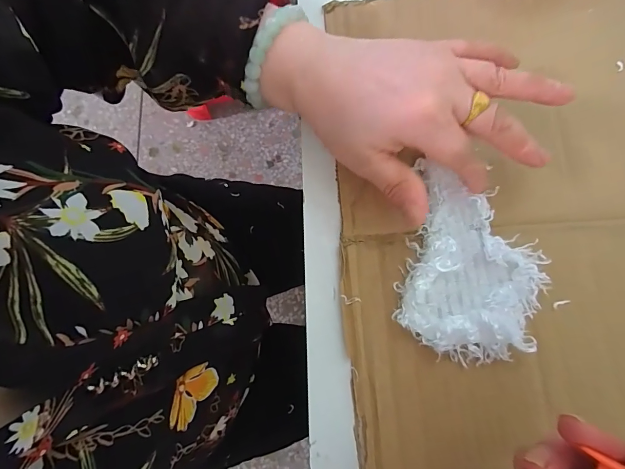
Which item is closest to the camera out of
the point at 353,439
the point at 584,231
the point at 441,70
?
the point at 441,70

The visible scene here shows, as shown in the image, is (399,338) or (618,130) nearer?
(399,338)

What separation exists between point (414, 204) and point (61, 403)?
201mm

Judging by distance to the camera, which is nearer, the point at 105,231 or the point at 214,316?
the point at 105,231

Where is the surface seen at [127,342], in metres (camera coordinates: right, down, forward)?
(-0.101, 0.059, 0.199)

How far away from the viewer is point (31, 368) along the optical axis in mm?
159

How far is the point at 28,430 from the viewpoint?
155mm

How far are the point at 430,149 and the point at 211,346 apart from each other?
0.211 m

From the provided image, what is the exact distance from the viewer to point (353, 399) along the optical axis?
0.229 metres

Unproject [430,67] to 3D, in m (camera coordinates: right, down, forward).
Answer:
(0.065, -0.093, 0.203)

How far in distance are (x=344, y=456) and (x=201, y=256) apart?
178 mm

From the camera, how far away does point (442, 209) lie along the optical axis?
0.793ft

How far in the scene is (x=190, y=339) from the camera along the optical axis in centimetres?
27.2

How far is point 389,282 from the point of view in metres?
0.239

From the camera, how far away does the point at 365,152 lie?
0.697 ft

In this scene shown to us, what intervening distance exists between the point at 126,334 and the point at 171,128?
1088mm

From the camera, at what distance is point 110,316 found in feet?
0.626

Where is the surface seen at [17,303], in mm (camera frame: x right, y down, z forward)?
(-125, 29, 155)

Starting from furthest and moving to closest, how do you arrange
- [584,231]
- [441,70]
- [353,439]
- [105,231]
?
1. [584,231]
2. [353,439]
3. [441,70]
4. [105,231]

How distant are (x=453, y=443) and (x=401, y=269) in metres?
0.108

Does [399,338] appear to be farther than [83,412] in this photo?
Yes

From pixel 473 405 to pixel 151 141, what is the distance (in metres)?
1.141

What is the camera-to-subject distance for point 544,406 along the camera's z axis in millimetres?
213
